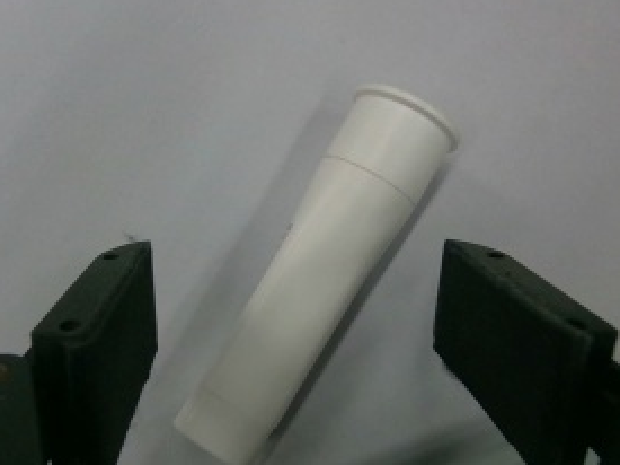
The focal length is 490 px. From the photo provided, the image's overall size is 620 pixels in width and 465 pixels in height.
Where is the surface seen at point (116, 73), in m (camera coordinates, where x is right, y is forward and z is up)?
(-0.055, 0.134, 0.045)

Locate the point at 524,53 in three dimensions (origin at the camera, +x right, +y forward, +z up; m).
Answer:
(0.056, 0.136, 0.047)

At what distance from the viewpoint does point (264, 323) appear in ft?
0.356

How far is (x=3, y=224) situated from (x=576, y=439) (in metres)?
0.140

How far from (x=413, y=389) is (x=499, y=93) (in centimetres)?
8.0

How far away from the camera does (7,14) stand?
13.5 cm

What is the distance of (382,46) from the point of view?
0.135m

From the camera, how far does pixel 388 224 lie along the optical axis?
11.3 cm

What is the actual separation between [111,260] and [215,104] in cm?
6.3

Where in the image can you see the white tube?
[319, 267]

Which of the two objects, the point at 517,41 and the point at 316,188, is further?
the point at 517,41

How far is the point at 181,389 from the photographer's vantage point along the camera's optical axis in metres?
0.126

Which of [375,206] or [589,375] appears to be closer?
[589,375]

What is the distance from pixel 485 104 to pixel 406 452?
92 millimetres

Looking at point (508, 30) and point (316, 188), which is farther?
point (508, 30)

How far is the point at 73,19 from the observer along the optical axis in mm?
135

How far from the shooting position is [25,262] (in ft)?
0.422

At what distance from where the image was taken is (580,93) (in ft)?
0.442
